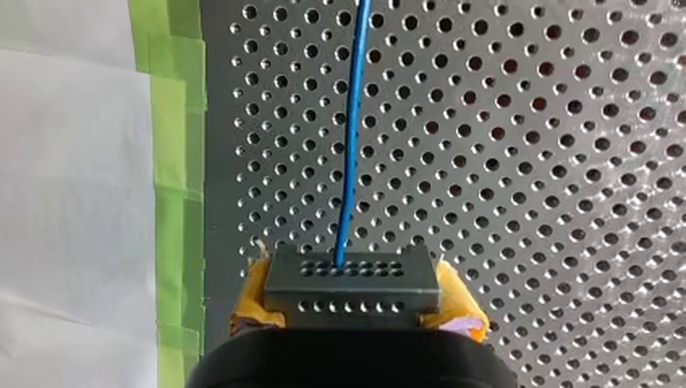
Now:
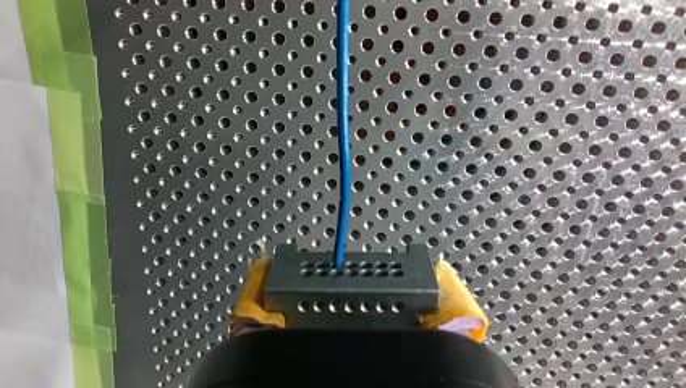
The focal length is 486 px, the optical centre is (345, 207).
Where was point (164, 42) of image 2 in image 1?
[280, 27]
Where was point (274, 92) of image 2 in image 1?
[399, 84]
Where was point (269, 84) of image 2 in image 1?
[394, 75]
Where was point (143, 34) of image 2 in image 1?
[257, 18]
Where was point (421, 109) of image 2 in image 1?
[574, 106]
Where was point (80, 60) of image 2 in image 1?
[187, 45]
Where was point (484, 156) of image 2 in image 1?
[648, 164]
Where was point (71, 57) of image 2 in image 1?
[178, 42]
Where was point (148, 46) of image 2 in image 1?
[261, 30]
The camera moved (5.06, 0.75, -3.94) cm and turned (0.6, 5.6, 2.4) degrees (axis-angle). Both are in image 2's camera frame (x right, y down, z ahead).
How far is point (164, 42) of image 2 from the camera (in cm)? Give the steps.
In image 1: (280, 27)
Lens distortion: small
With the camera's turn undone = (280, 27) rotated by (-0.6, -5.6, -2.4) degrees = (224, 33)
Parallax in x = 224 − 164 = 60 px
Pixels from centre = 224 − 345 = -121 px
Depth = (focal length × move right − pixels from centre × move ahead) ÷ parallax = (486 × 5.06 − (-121) × (-3.94)) ÷ 60 = (2459.16 − 476.74) ÷ 60 = 1982.42 ÷ 60 = 33.0 cm
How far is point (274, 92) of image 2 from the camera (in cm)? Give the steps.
In image 1: (399, 84)
Lens distortion: small
With the camera's turn undone = (399, 84) rotated by (-0.6, -5.6, -2.4) degrees = (346, 89)
Parallax in x = 346 − 274 = 72 px
Pixels from centre = 346 − 345 = 1 px
Depth = (focal length × move right − pixels from centre × move ahead) ÷ parallax = (486 × 5.06 − 1 × (-3.94)) ÷ 72 = (2459.16 − (-3.94)) ÷ 72 = 2463.1 ÷ 72 = 34.2 cm
